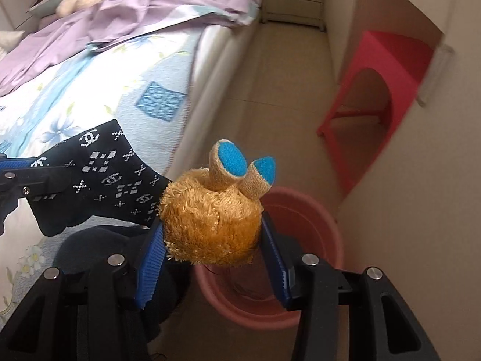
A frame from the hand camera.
I'm curious how wide the orange plush toy seen at <210, 209> is.
approx. 4.8 cm
Pick the farther one: the orange plush toy seen at <210, 209> or the pink bin.
the pink bin
What's the distance between the pink bin seen at <240, 292> and the orange plush toy seen at <210, 209>?
approx. 56.0 cm
